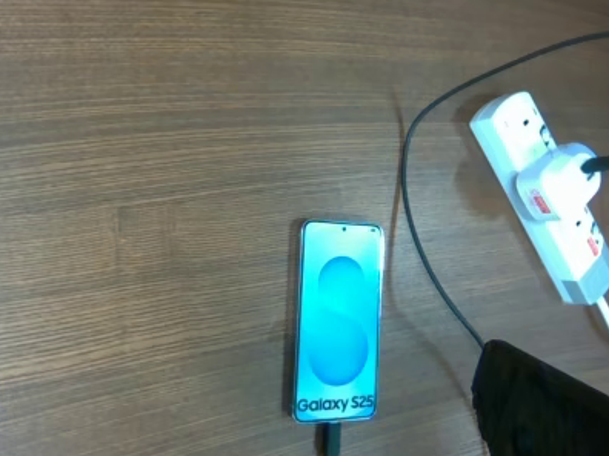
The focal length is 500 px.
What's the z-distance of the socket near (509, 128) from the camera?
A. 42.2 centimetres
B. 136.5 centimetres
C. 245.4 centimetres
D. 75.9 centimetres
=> A.
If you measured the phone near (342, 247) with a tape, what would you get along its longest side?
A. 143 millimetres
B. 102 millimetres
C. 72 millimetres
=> A.
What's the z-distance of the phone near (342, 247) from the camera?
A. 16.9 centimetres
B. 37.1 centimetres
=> B.
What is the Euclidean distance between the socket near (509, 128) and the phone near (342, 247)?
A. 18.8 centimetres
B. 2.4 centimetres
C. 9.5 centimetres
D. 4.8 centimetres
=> A.
